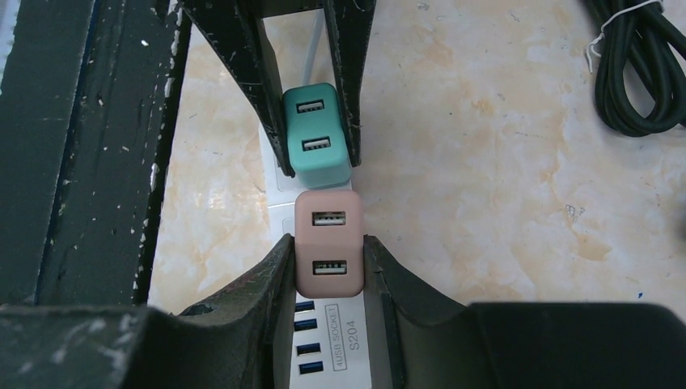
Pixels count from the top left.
[request] Moving straight at a fixed speed, which of the white power strip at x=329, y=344 or the plug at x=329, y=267 would take the camera fewer seconds to touch?
A: the plug
B: the white power strip
[reply] A
[request] If depth is the z coordinate along the optical axis, pointing away from the lens, is the depth of the plug lower than that of the white power strip?
A: yes
B: no
[reply] A
